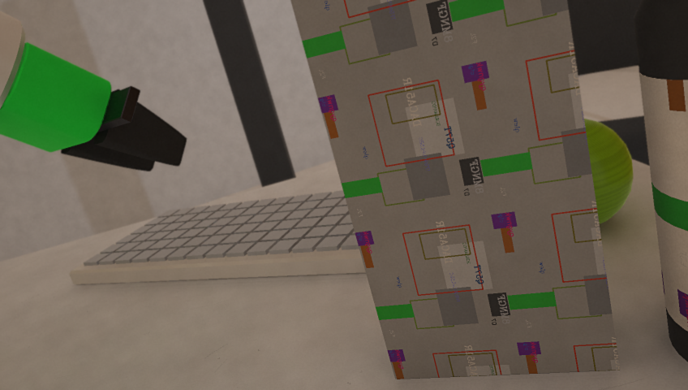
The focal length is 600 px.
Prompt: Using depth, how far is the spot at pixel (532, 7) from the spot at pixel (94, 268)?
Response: 41.6 centimetres

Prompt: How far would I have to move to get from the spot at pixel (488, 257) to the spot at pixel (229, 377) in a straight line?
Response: 15.3 centimetres

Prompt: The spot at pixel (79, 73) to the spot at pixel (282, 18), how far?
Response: 356.0 centimetres

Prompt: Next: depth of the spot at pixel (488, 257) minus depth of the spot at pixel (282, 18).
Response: -346.8 centimetres

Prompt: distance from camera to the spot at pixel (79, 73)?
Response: 30.4 centimetres

